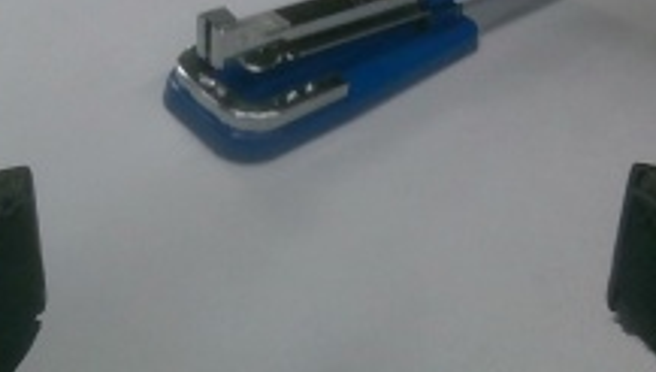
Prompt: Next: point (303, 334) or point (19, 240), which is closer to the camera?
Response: Point (19, 240).

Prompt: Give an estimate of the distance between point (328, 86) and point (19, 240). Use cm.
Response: 16 cm.

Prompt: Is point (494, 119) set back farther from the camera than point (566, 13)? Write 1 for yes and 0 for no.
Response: 0

